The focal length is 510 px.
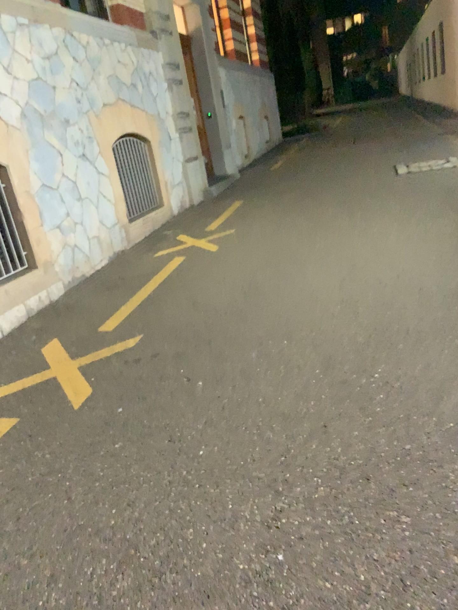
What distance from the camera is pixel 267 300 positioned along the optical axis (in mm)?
4098

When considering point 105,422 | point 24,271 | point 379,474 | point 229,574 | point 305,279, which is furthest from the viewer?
point 24,271

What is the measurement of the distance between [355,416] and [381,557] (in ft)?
2.69

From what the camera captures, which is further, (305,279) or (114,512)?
(305,279)

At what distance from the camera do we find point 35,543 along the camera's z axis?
2047 mm

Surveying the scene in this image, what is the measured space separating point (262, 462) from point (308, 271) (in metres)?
2.55

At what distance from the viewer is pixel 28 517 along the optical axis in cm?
220

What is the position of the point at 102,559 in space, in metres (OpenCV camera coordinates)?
(-0.47, 0.98, 1.91)

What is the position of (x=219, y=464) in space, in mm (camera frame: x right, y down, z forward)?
(-38, 753, 2307)

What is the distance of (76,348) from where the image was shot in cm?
385

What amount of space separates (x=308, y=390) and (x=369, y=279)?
167cm

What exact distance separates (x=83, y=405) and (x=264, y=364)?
3.65ft

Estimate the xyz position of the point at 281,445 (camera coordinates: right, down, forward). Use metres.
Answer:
(0.25, 0.68, 2.36)

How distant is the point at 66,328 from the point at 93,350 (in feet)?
2.28

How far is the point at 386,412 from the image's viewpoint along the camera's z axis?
2.47 m

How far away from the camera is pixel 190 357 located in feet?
11.1

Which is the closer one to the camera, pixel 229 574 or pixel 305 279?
pixel 229 574

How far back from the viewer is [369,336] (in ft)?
10.5

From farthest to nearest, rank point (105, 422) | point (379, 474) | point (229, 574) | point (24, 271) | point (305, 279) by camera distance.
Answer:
1. point (24, 271)
2. point (305, 279)
3. point (105, 422)
4. point (379, 474)
5. point (229, 574)

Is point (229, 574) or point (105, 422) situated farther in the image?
point (105, 422)

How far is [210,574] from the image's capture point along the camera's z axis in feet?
5.78

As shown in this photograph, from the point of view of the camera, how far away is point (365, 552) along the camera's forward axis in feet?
5.73

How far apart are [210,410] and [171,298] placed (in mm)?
1880
